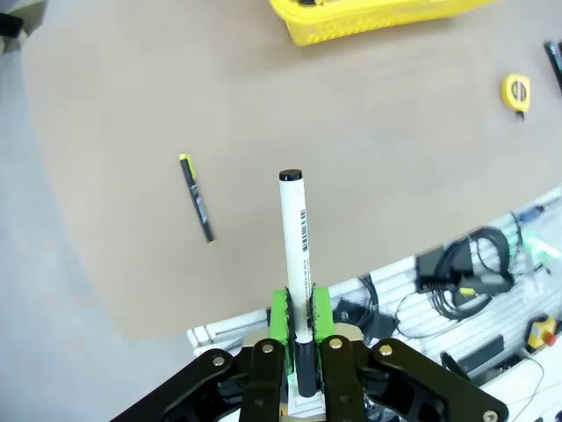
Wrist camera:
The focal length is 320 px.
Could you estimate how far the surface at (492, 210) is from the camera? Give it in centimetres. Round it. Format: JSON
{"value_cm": 46}
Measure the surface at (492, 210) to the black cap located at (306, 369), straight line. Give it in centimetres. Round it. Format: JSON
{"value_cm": 49}
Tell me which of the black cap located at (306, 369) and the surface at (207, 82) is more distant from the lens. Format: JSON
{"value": "surface at (207, 82)"}
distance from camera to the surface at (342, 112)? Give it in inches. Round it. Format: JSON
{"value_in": 17}
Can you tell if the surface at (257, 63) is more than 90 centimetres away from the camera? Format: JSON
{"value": false}
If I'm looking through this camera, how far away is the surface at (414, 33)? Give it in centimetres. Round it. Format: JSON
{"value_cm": 40}
